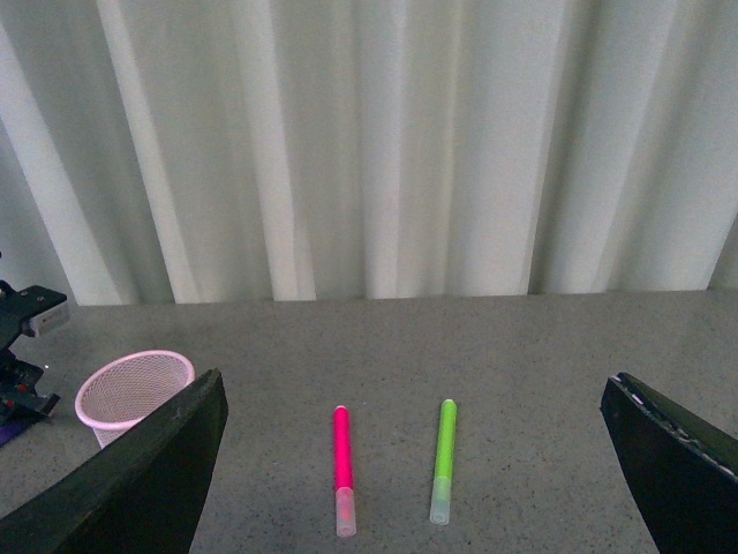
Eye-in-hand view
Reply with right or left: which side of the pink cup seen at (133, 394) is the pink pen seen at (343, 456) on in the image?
right

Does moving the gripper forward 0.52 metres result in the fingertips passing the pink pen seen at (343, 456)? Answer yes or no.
Yes.

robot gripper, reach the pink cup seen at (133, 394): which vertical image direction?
down

